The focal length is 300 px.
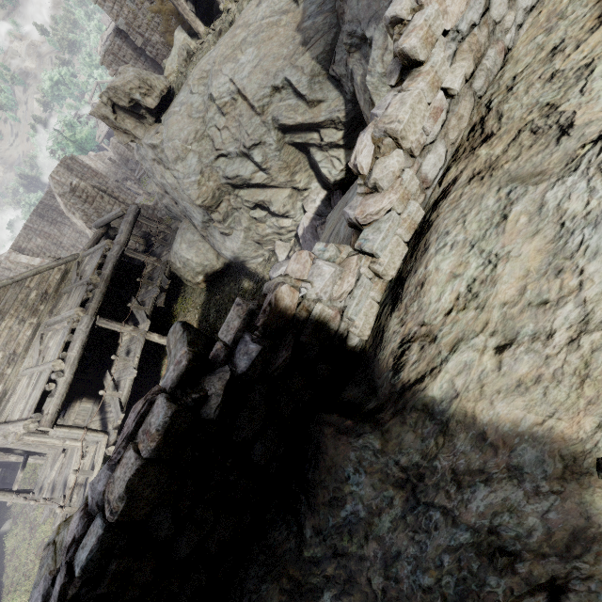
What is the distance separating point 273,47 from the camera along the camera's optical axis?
7.94 meters

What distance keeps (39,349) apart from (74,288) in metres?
3.01

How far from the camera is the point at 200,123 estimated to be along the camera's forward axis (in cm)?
1016

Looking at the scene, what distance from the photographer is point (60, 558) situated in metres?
2.96

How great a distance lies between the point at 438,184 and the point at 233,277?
43.2ft

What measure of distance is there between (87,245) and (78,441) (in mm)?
9985

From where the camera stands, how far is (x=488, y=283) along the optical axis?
127 cm

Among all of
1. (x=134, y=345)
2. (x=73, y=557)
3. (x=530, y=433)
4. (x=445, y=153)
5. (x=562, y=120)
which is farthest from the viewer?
(x=134, y=345)

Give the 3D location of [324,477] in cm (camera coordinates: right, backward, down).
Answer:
(11, -144, 85)

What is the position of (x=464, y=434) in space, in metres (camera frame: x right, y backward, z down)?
(0.62, -1.14, 0.51)

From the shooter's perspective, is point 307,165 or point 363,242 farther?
point 307,165

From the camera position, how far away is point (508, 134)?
1.50m

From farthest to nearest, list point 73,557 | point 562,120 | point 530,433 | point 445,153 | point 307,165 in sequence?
point 307,165
point 445,153
point 562,120
point 73,557
point 530,433

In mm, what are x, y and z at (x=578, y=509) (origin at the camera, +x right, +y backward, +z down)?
(843, -916, 634)

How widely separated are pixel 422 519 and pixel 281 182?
975 cm

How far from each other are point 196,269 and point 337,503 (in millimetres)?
14902

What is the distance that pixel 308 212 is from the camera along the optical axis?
9.75 metres

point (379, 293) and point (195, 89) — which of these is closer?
point (379, 293)

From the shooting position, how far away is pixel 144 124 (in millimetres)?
12547

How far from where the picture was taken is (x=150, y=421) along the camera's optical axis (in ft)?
3.79

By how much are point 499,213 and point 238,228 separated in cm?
1113

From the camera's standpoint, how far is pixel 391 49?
5098mm

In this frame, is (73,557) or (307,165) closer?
(73,557)
